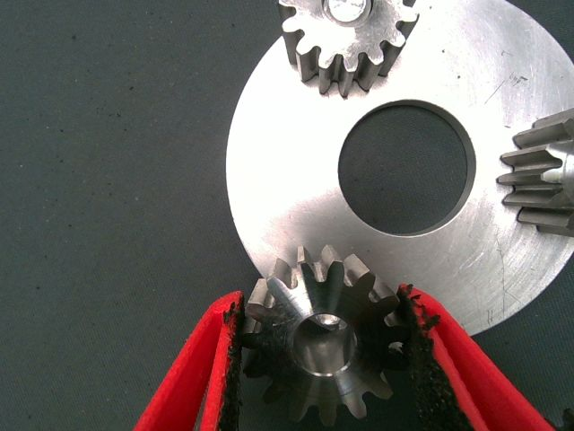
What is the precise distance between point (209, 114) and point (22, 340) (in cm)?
12.8

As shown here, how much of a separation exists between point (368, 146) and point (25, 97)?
14.4 centimetres

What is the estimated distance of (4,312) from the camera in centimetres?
14.9

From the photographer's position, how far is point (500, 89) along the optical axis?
12.4 centimetres

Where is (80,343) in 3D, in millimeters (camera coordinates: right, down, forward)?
(-92, 58, 148)

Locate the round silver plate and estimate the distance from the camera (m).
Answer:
(503,80), 0.124 m

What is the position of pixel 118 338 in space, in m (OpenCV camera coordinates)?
(-0.074, 0.055, 0.146)

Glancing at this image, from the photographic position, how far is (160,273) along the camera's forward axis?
0.470ft

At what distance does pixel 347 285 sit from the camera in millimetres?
83

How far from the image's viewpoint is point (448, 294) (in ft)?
0.43

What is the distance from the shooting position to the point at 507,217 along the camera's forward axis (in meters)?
0.13

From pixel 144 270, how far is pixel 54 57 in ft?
0.32

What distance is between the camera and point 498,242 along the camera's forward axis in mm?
127

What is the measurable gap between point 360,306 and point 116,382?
12.4cm

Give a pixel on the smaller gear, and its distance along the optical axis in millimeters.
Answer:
(317, 360), 87 millimeters

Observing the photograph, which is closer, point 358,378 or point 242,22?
point 358,378

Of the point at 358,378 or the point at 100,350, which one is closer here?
the point at 358,378

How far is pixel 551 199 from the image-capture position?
10.4 centimetres

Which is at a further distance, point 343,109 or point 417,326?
point 343,109

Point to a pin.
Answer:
[347, 8]
